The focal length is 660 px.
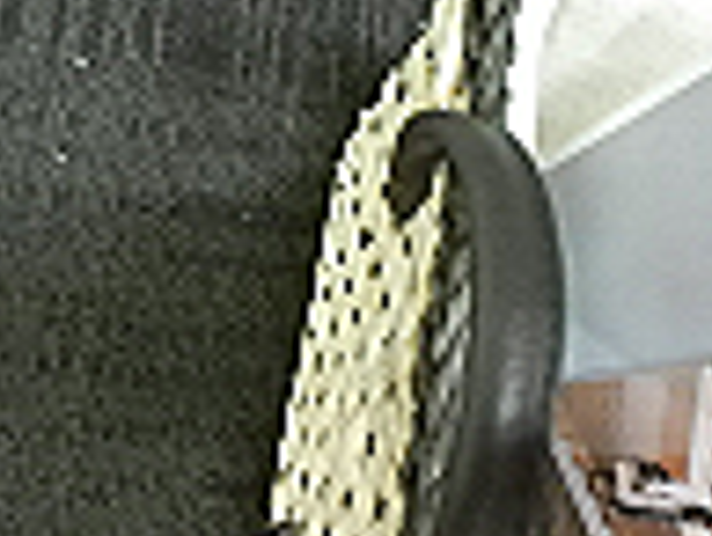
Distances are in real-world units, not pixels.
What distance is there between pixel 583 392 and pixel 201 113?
0.730 ft

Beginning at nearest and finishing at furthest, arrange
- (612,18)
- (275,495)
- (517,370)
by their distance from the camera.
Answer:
(517,370) → (612,18) → (275,495)

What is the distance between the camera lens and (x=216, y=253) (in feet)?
0.995

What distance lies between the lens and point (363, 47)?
0.348 meters

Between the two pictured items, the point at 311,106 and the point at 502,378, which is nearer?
the point at 502,378

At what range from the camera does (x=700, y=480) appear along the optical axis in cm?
14.1

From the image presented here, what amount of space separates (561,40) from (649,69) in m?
0.036

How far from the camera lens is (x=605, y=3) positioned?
198 mm

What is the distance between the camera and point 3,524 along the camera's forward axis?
258 millimetres

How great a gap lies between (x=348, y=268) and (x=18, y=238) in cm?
14.3

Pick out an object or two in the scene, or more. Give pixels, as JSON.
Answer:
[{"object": "cream woven basket", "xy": [356, 370]}]

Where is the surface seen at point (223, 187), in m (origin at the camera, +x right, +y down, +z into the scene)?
(-0.062, -0.038, 0.311)

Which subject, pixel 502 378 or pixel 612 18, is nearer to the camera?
pixel 502 378

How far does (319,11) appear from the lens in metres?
0.346

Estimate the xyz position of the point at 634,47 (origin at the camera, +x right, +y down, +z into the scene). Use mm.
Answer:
(92, -73, 215)

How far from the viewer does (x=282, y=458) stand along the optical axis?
0.280 metres

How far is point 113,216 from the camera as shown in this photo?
295 mm

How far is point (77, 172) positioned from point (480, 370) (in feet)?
0.826
